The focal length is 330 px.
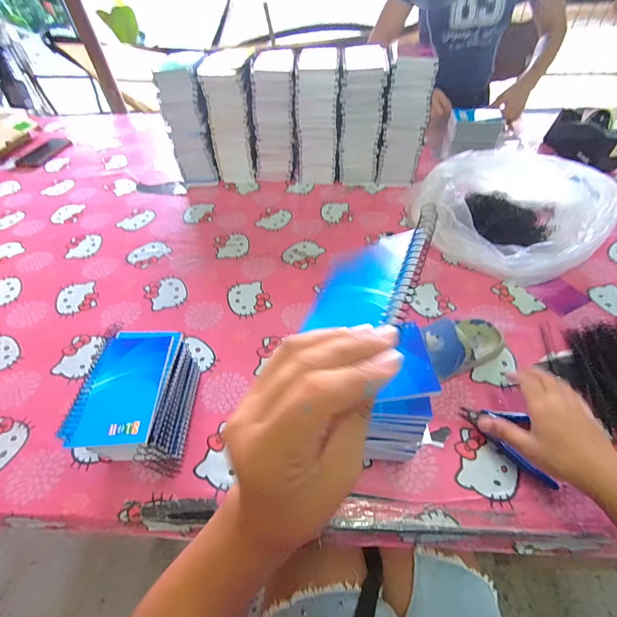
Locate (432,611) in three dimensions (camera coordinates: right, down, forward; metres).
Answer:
(0.169, 0.411, 0.445)

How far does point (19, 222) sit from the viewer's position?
0.776 meters

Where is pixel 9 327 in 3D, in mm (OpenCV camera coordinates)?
(-521, 33, 570)

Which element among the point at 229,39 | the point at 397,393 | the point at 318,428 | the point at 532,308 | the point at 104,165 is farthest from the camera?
the point at 229,39

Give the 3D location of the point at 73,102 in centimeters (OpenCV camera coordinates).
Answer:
(-132.9, -116.2, 185.1)

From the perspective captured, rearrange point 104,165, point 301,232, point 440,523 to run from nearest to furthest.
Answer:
point 440,523, point 301,232, point 104,165

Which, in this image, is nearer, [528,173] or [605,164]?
[528,173]

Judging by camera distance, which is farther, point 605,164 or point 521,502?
point 605,164

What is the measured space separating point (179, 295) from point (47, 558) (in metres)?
1.110

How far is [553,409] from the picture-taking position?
0.351m

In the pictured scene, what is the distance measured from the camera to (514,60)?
1414mm

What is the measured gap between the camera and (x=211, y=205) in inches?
31.27

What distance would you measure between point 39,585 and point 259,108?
1529 millimetres

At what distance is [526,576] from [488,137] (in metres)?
1.272

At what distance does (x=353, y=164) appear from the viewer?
80.4cm

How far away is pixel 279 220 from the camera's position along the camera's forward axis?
746 millimetres

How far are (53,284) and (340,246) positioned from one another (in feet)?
1.858

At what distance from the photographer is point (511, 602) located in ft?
3.125

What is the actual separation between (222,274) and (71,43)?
1.806 meters

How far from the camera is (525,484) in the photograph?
38.4 centimetres

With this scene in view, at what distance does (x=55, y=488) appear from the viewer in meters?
0.400

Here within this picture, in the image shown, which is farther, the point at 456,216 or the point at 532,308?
the point at 456,216
